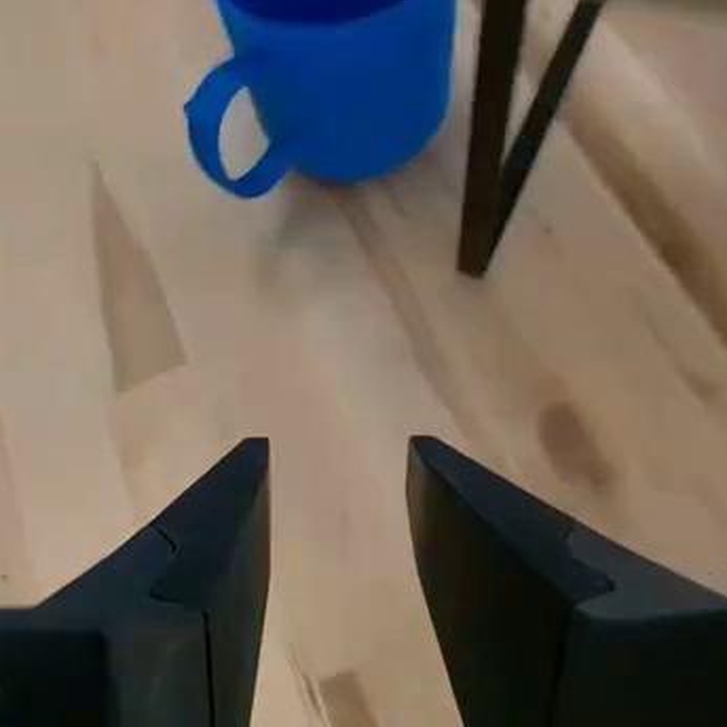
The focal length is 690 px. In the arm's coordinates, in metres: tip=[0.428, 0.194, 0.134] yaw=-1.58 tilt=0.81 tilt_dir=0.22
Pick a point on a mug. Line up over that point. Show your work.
Mug: at (341, 30)
Where the gripper would land: (412, 565)
Offset right in the image ≈ -0.004 m
Offset up in the image ≈ 0.150 m
Image right, in the arm's axes = (cos(yaw), sin(yaw)) = (cos(-1.58), sin(-1.58)) = (-0.009, -1.000)
Image up, in the arm's axes = (-sin(yaw), cos(yaw)) = (1.000, -0.009)
Move = offset right × image right + offset up × image up = -0.004 × (-0.009, -1.000) + 0.150 × (1.000, -0.009) = (0.150, 0.003) m
Goal = tip + move = (0.428, 0.194) + (0.150, 0.003) = (0.578, 0.197) m
Length of the move = √(0.150² + 0.003²) = 0.150 m
Lined up already (within 0.02 m)? 0.150 ≥ 0.02, so no
